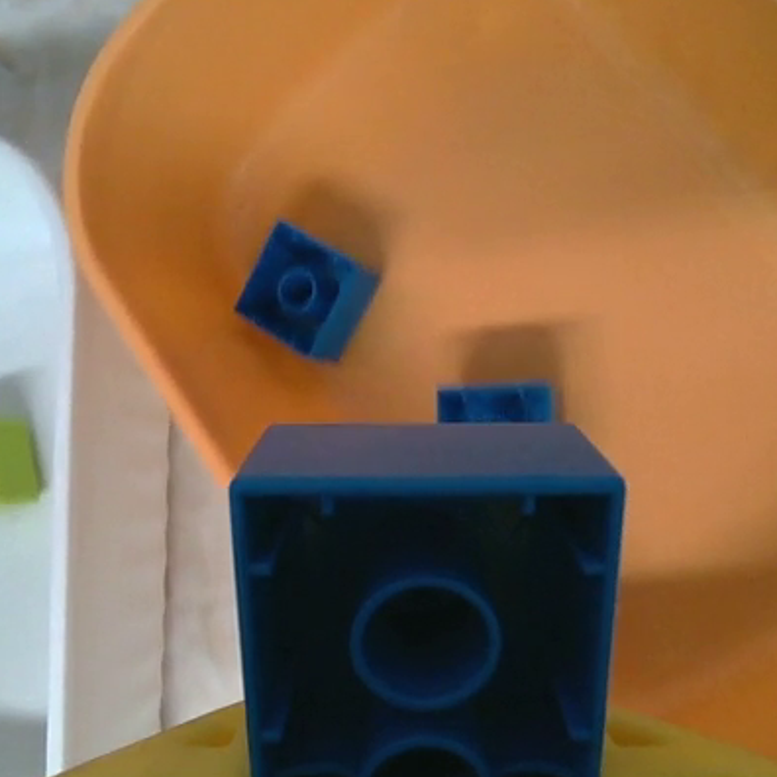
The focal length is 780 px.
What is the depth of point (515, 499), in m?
0.064
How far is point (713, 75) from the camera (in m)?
0.195
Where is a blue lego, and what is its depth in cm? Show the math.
Location: (426, 568)
Opposite edges: (244, 667), (607, 667)
Size in pixels = 607 - 244 = 363 px
True size ~ 2.9 cm
Depth = focal length * true size / size in pixels = 780 * 2.9 / 363 = 6.2 cm
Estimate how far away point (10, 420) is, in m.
0.282
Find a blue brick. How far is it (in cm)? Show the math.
Location: (501, 401)
Opposite edges: (438, 402), (552, 402)
Size in pixels = 552 - 438 = 114 px
True size ~ 3.1 cm
Depth = focal length * true size / size in pixels = 780 * 3.1 / 114 = 21.2 cm
